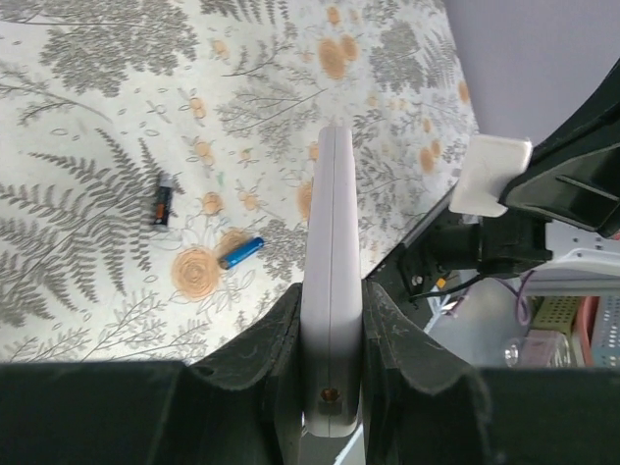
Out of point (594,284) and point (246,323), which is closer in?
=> Point (246,323).
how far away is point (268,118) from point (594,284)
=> 0.741m.
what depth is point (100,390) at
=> 0.033m.
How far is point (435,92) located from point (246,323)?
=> 0.490m.
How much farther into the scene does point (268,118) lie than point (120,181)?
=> 0.102m.
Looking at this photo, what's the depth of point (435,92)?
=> 0.657m.
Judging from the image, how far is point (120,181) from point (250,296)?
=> 0.136m.
